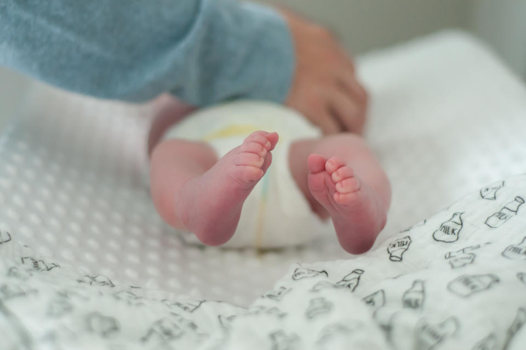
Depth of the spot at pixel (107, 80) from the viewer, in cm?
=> around 67.7 centimetres
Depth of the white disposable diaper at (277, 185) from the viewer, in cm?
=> around 66.2 centimetres
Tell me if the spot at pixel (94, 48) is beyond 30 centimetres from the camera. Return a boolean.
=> true
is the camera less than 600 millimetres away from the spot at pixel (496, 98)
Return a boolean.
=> false
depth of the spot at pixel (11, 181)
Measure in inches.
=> around 25.6 inches
